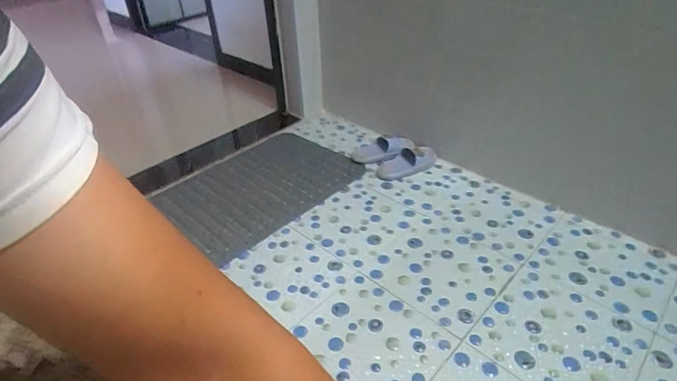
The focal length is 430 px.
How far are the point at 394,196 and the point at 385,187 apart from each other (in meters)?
0.07

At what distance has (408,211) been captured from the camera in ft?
4.30

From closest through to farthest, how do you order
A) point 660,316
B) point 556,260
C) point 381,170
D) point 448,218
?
point 660,316 < point 556,260 < point 448,218 < point 381,170

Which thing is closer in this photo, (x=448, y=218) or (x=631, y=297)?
(x=631, y=297)

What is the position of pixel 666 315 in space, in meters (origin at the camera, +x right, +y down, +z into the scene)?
(0.755, 0.288, 0.983)

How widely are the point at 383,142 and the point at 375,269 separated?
0.56 metres

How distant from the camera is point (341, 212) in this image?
1306 mm

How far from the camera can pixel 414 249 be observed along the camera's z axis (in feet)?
3.83

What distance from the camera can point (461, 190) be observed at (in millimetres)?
1413

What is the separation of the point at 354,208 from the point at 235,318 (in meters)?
1.08

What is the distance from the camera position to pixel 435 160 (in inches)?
58.81

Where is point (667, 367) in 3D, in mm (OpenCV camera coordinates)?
(680, 364, 883)

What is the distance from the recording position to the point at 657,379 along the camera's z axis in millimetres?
862

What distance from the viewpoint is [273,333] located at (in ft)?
0.89

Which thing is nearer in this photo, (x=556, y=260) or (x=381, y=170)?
(x=556, y=260)

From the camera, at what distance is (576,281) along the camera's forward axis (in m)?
1.07

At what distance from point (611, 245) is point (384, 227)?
63.5 cm

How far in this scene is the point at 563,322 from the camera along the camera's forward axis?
0.97 m

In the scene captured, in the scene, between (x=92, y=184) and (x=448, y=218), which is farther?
(x=448, y=218)

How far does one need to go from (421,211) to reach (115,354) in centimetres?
114.9

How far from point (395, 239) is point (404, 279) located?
0.482 feet

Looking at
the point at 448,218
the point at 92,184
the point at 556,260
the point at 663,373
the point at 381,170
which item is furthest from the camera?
the point at 381,170

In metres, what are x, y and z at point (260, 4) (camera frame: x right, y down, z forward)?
(-0.272, -0.649, 1.491)
